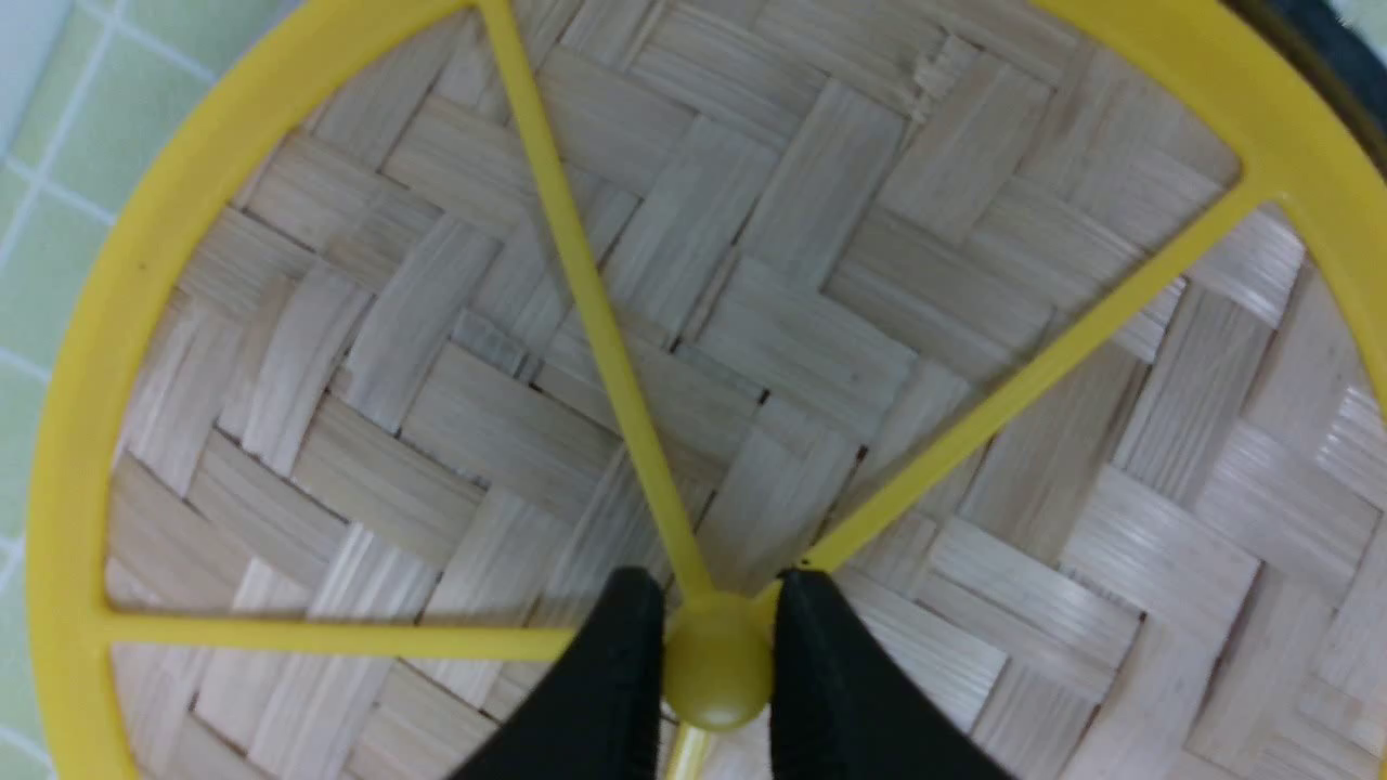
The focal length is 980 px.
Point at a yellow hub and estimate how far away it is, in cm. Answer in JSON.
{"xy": [720, 675], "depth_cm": 11.3}
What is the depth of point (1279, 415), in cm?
14.5
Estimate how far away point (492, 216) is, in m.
0.15
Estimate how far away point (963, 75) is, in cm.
14.9
